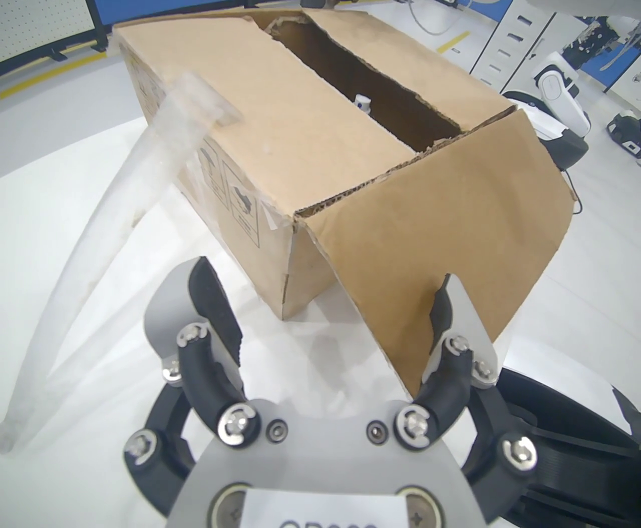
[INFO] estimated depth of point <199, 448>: 7 inches
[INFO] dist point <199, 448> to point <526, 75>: 126 inches
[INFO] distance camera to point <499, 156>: 8 inches
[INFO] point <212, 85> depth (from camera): 6 inches
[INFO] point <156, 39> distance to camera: 6 inches
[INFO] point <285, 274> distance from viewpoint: 6 inches
